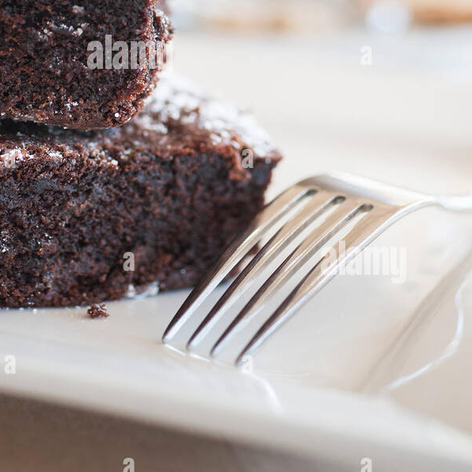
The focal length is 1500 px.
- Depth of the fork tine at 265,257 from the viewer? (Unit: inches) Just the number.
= 9.4
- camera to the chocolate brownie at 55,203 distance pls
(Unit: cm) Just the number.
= 24.8
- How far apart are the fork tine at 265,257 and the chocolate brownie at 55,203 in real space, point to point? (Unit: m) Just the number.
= 0.036
